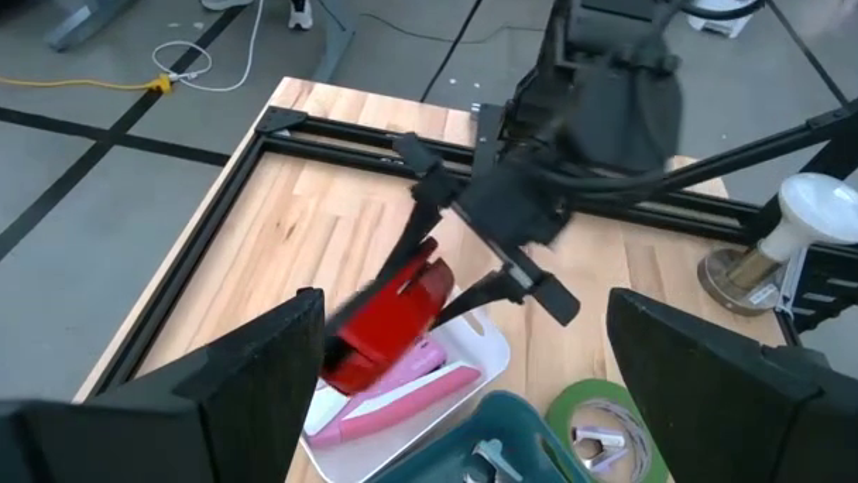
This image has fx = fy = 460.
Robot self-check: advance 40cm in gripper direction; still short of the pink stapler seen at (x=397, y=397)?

no

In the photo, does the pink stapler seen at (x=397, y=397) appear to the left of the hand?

yes

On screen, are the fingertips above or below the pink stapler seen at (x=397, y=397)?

above

